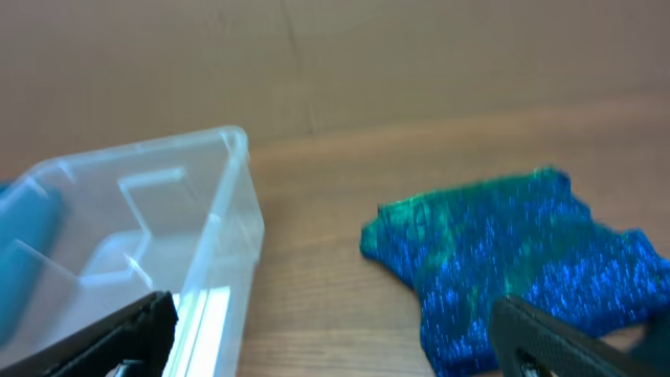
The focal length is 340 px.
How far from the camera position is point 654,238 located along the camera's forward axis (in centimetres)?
34.5

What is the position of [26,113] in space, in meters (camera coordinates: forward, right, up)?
(0.625, -0.567, 0.137)

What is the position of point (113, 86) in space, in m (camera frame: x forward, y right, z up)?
(0.588, -0.381, 0.176)

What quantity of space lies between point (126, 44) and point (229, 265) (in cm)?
43.5

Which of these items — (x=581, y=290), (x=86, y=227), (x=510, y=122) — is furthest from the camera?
(x=510, y=122)

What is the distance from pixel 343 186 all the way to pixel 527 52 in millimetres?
365

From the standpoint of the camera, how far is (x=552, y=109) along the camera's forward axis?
557 millimetres

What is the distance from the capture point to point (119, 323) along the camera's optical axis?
2.85 inches

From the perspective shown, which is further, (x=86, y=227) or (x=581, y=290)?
(x=86, y=227)

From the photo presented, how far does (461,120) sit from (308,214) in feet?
1.034

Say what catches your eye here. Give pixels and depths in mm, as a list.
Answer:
- sparkly blue-green cloth [514, 257]: 309 mm

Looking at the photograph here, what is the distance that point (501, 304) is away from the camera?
89 millimetres

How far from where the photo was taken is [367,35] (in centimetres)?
52.7

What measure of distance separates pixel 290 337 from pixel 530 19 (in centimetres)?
55.3

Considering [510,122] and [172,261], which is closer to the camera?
[172,261]

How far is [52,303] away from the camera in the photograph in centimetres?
41.2

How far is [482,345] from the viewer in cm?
26.4

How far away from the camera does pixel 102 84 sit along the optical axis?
586mm
